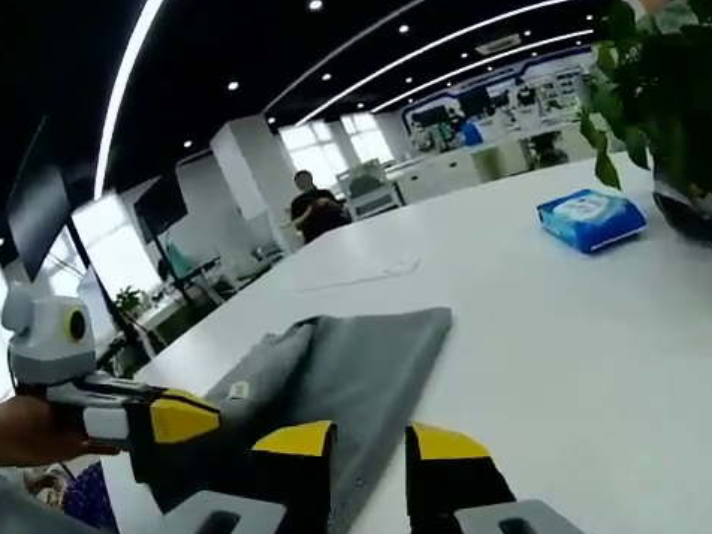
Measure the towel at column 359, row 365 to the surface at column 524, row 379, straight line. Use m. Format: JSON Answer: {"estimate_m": 0.17}
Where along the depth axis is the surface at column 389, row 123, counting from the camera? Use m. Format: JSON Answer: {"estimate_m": 5.81}
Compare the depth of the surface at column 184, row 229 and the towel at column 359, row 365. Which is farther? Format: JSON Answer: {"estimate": "surface at column 184, row 229"}
